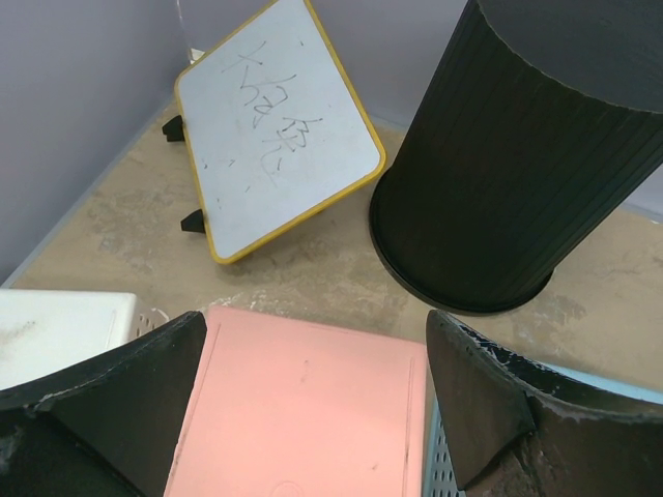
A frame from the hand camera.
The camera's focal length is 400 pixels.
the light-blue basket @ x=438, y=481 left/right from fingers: Right: 10 centimetres.
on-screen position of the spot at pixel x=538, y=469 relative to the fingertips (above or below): Below.
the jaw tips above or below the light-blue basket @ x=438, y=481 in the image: Above.
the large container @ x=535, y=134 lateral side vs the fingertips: Right.
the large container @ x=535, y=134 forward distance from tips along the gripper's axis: 15 centimetres.
